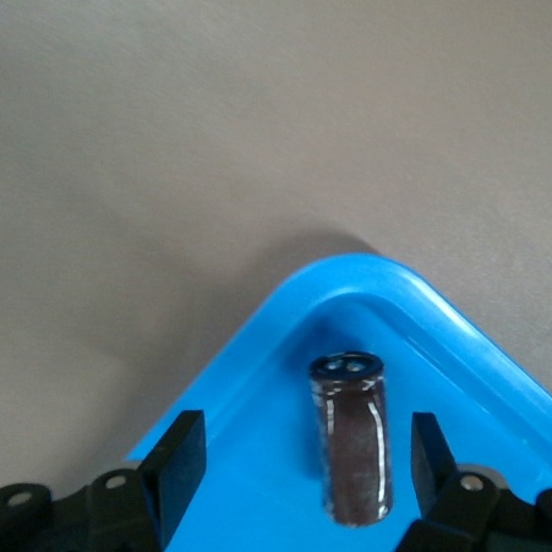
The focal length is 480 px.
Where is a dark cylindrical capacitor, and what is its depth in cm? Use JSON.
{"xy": [351, 447], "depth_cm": 17.0}
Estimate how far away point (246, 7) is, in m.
0.174
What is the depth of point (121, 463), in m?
0.207
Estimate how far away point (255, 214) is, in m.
0.187
